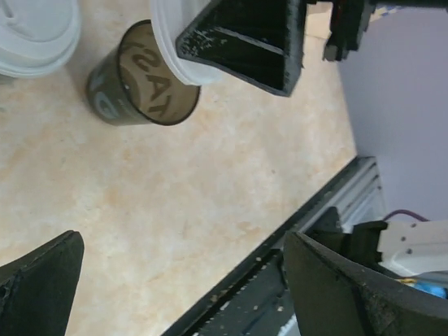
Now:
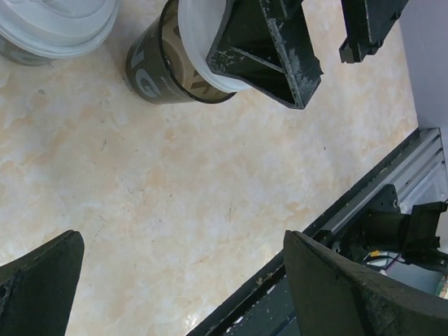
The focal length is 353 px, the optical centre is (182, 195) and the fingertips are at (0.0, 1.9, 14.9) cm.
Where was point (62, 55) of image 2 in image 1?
[23, 75]
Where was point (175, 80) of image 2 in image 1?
[133, 104]
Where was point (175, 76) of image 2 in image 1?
[132, 100]
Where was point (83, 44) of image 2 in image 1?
[45, 66]
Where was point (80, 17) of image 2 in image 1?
[42, 41]
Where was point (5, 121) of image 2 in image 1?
out of view
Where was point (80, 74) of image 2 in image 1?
[40, 94]
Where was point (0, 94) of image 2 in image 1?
out of view
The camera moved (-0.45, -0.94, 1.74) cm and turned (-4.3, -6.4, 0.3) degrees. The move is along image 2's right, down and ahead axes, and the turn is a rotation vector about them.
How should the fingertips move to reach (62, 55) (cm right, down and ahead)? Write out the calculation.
In image 1: (23, 75)
Lens distortion: small
Corrected for the turn = (23, 75) rotated by (4.3, 6.4, -0.3) degrees = (64, 51)
Parallax in y = 51 − 55 = -4 px, too small to triangulate
Depth by eye ≈ 21.8 cm
Right of the camera = (x − centre x) × depth / focal length = (62 − 182) × 21.8 / 353 = -7.4 cm
Down from the camera = (y − centre y) × depth / focal length = (55 − 195) × 21.8 / 353 = -8.6 cm
From the fingertips = (right, down, depth) − fingertips = (-7.4, -8.6, 21.8) − (0.0, 1.9, 14.9) = (-7.4, -10.5, 6.9) cm
Between the fingers? no
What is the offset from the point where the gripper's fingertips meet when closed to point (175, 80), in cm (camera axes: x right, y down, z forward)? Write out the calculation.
In image 1: (133, 104)
Lens distortion: small
Corrected for the turn = (133, 104) rotated by (4.3, 6.4, -0.3) degrees = (172, 76)
Parallax in y = 76 − 80 = -4 px, too small to triangulate
Depth by eye ≈ 26.1 cm
Right of the camera = (x − centre x) × depth / focal length = (175 − 182) × 26.1 / 353 = -0.5 cm
Down from the camera = (y − centre y) × depth / focal length = (80 − 195) × 26.1 / 353 = -8.5 cm
From the fingertips = (right, down, depth) − fingertips = (-0.5, -8.5, 26.1) − (0.0, 1.9, 14.9) = (-0.5, -10.4, 11.2) cm
Between the fingers? no
